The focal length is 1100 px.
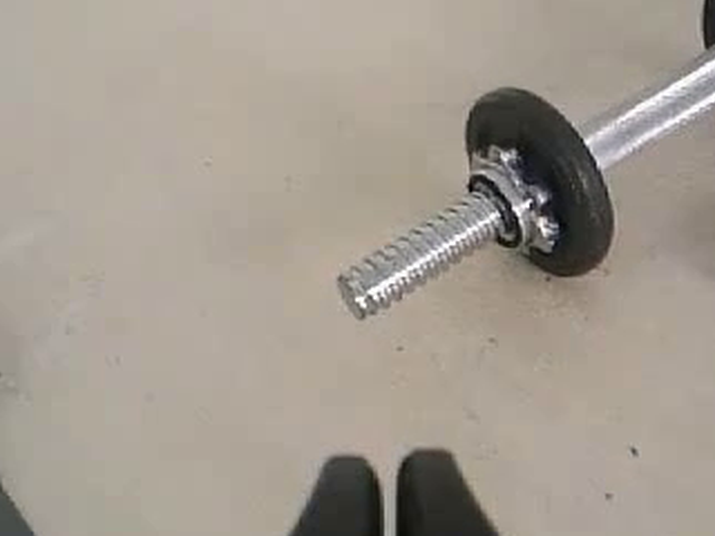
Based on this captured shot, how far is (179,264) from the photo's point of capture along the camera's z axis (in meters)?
0.586

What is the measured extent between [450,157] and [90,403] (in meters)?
0.227

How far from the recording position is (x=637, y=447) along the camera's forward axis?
429mm

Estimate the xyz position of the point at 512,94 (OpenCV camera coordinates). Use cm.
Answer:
(6.7, -7.5, 47.4)

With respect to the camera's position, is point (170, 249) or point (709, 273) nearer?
point (709, 273)

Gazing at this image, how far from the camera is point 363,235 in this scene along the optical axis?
56.7cm

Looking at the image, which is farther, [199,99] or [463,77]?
[199,99]

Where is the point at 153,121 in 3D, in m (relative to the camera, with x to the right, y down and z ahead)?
(-0.130, -0.093, 0.703)

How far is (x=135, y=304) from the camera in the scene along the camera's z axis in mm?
571

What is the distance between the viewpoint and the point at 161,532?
45.9cm

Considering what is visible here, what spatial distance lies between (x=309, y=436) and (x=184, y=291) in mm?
131

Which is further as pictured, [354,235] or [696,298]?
[354,235]

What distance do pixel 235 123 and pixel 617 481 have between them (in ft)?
1.158

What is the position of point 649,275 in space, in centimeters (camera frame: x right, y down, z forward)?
(13.2, 0.3, 49.4)

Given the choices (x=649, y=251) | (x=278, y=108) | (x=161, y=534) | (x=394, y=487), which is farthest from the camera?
(x=278, y=108)

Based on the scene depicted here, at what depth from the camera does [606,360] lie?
0.464 metres

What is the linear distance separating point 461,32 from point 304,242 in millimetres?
200

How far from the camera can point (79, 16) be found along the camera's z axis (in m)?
0.843

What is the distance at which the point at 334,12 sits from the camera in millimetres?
749

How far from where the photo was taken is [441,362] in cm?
48.7

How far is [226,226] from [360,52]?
0.170m

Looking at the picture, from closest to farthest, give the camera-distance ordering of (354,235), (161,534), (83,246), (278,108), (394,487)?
1. (394,487)
2. (161,534)
3. (354,235)
4. (83,246)
5. (278,108)

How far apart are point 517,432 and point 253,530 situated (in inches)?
4.46
